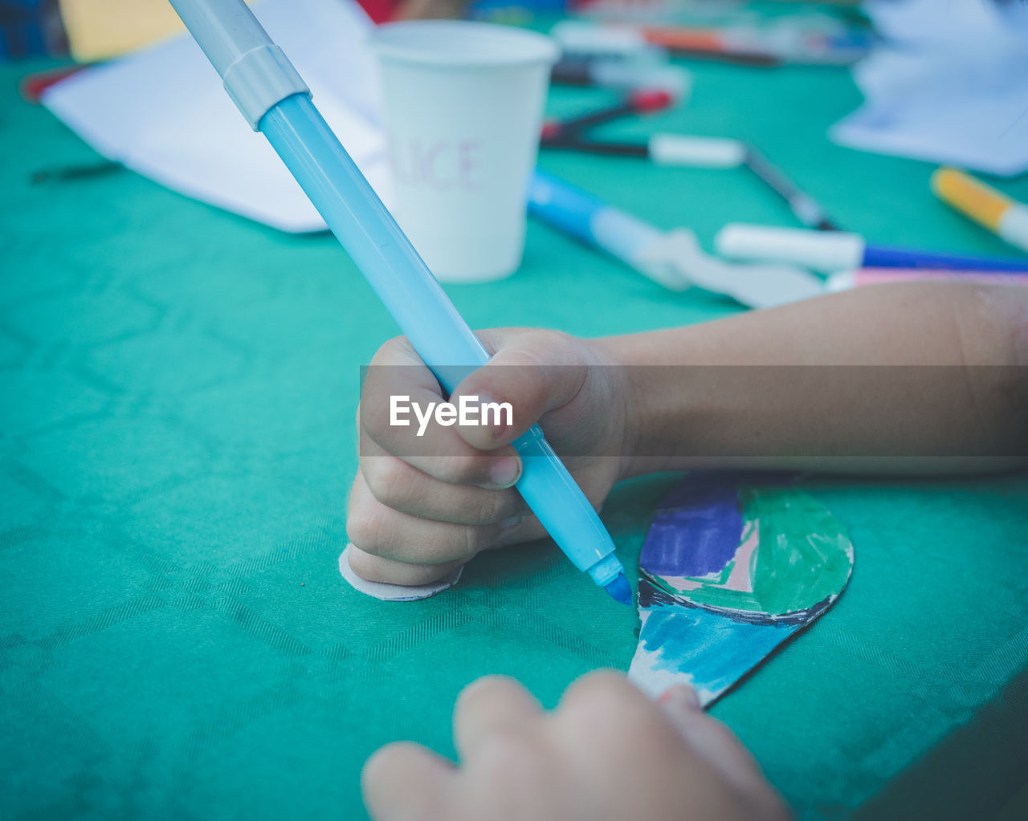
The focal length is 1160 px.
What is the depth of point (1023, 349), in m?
0.26
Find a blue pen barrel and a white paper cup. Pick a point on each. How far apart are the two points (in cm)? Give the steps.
Blue pen barrel: pixel (428, 316), depth ≈ 20.8 cm
White paper cup: pixel (463, 138), depth ≈ 32.1 cm
Gap in the image plane ≈ 5.9 cm
Depth gap = 32.1 − 20.8 = 11.3 cm
Total distance = √(gap in the image plane² + depth gap²) = √(5.9² + 11.3²) = 12.7 cm
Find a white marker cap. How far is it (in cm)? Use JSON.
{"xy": [792, 246], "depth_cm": 35.2}
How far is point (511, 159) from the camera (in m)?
0.33
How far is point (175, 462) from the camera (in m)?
0.25
